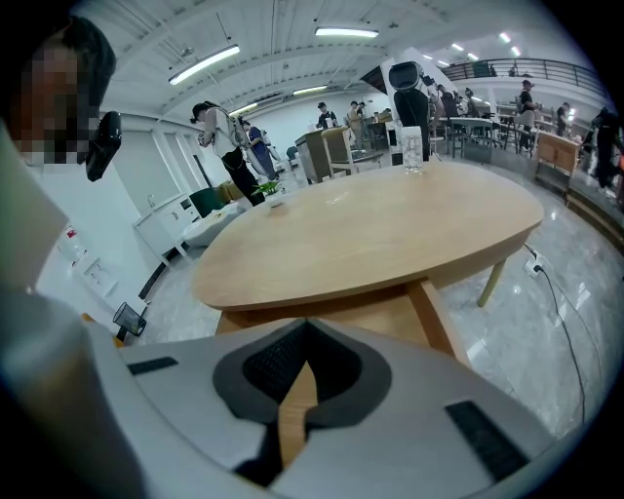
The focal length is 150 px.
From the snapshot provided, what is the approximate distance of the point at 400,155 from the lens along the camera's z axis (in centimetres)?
166.7

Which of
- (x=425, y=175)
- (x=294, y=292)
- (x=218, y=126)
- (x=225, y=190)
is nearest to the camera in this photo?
(x=294, y=292)

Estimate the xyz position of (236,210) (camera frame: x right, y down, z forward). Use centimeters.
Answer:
(-95.8, -47.8, 179.9)

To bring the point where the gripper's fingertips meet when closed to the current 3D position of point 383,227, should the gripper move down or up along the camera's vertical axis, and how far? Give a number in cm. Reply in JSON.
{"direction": "up", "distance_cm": 8.5}

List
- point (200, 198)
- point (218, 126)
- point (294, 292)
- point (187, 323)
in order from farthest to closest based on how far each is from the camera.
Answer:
point (200, 198), point (218, 126), point (187, 323), point (294, 292)

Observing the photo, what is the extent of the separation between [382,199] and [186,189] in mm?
4176

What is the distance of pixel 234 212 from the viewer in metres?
1.74

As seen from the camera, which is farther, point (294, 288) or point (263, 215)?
point (263, 215)

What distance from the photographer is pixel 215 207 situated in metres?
2.78

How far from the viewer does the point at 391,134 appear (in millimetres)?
2996

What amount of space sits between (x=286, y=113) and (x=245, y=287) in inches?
213.16

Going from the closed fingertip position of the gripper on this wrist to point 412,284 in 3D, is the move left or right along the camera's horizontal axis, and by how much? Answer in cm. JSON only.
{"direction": "right", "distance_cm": 16.4}

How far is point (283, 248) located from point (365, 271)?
0.16 metres

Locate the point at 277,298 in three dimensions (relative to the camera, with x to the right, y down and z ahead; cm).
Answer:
(-4.2, 6.9, 18.5)

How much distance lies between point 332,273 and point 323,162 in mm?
1823

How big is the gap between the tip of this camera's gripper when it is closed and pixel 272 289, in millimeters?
103

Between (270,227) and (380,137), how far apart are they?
5.38 m

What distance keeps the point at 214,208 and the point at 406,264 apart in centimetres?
345.5

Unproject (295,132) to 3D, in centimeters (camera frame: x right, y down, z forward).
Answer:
(-43.2, -369.1, 406.0)

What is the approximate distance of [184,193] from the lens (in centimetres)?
207.4

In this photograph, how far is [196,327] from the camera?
72.9 cm

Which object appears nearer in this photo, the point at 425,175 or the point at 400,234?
the point at 400,234

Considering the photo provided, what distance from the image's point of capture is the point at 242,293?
0.21 m

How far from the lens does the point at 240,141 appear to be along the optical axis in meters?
1.32

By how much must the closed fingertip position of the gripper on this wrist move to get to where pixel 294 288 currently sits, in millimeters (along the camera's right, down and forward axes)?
(-12, 4, 84)

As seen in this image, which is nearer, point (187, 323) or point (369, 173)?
point (369, 173)

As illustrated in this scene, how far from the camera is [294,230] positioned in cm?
31.6
